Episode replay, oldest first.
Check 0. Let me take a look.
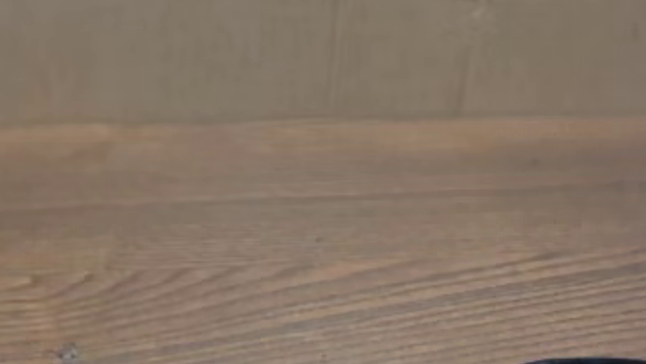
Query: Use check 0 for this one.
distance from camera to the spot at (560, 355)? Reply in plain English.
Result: From the lens, the spot at (560, 355) is about 34.8 cm away.
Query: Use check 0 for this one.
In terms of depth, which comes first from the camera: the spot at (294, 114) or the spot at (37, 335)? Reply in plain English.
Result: Depth-wise, of the spot at (294, 114) and the spot at (37, 335), the nearer is the spot at (37, 335).
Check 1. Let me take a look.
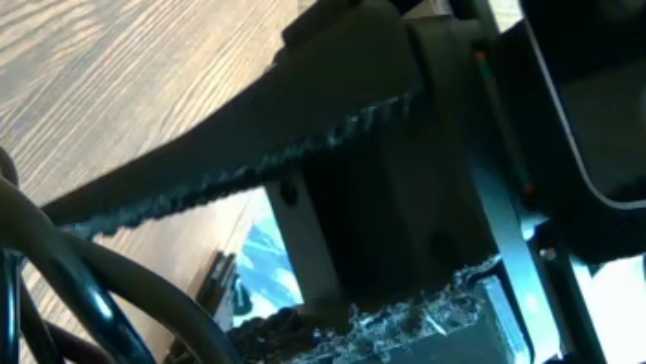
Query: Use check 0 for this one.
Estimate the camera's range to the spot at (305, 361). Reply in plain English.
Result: From the lens, the spot at (305, 361) is about 32.7 cm away.
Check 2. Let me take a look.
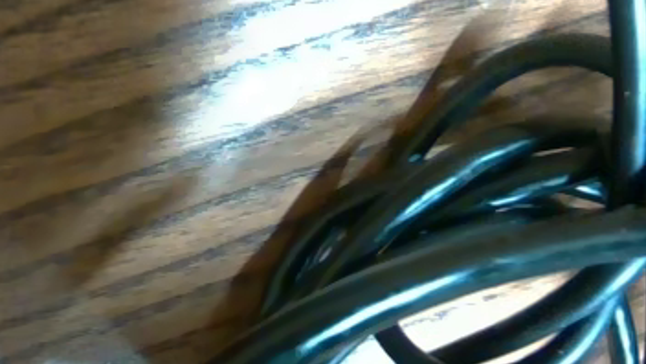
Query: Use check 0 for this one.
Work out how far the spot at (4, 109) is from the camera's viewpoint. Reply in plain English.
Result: As far as I can tell, the spot at (4, 109) is 57.4 cm from the camera.
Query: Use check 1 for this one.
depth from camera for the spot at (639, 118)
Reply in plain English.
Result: The photo places the spot at (639, 118) at a depth of 9.2 cm.
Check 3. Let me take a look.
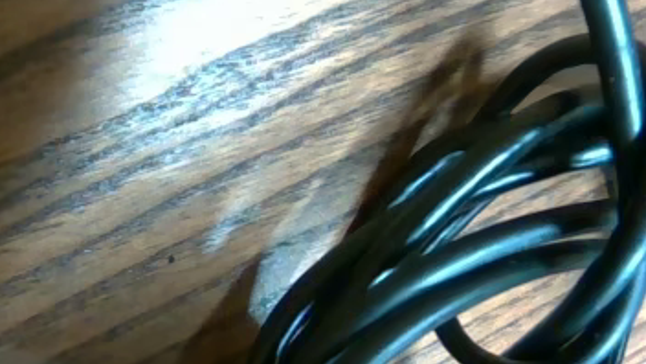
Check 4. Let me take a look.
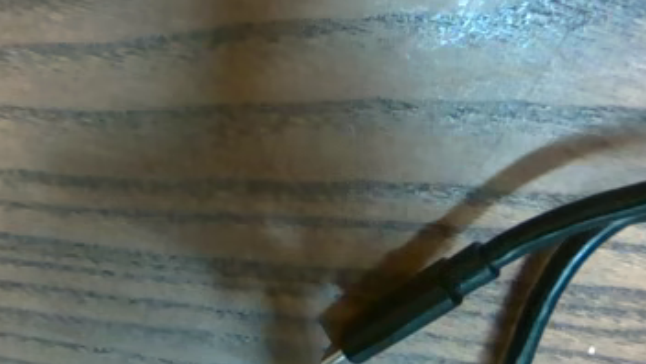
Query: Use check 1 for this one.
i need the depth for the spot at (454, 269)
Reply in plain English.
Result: Measured from the camera, the spot at (454, 269) is 12.2 cm away.
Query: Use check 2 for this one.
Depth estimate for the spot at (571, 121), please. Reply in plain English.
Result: As far as I can tell, the spot at (571, 121) is 9.1 cm from the camera.
